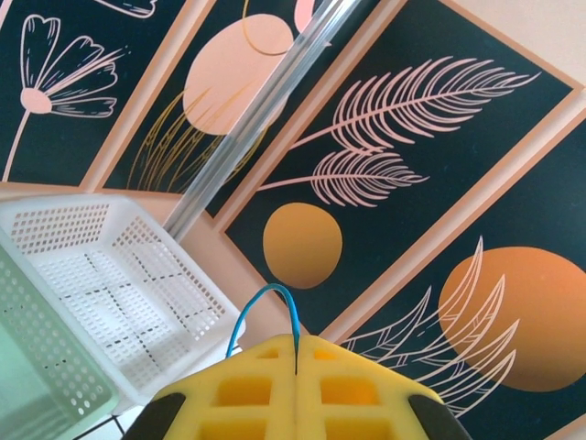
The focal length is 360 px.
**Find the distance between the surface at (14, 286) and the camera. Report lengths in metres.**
0.45

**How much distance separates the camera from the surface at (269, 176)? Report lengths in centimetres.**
77

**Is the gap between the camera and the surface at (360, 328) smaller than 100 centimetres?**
Yes

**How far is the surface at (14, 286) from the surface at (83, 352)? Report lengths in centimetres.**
13

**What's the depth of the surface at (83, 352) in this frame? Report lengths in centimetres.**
42

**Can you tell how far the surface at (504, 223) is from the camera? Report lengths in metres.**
0.58

